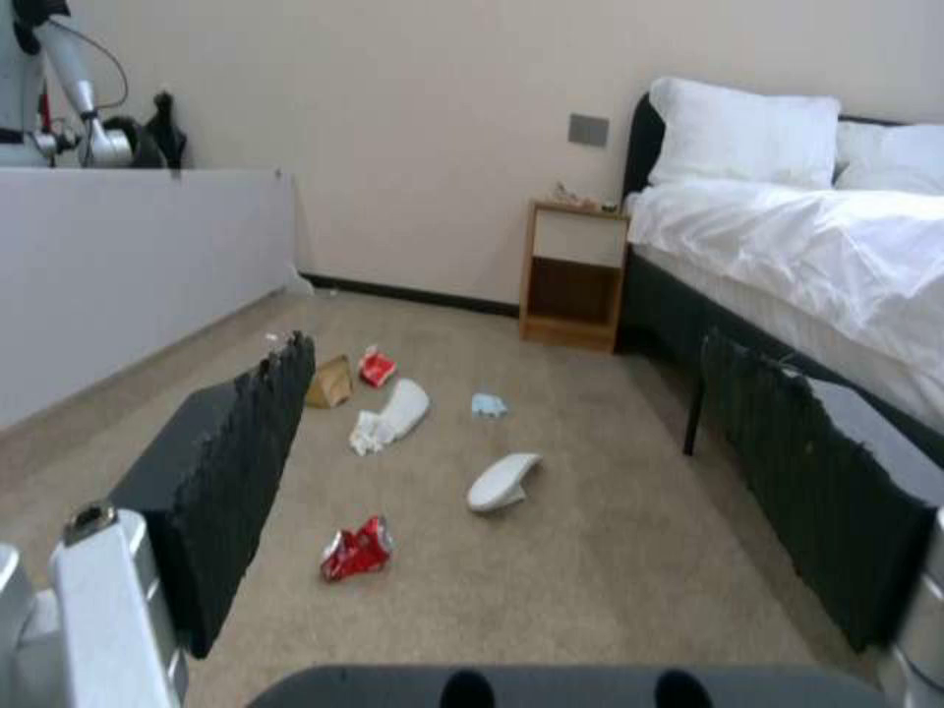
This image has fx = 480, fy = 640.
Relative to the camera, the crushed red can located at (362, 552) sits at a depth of 32 inches.
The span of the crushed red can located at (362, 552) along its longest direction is 5 inches.
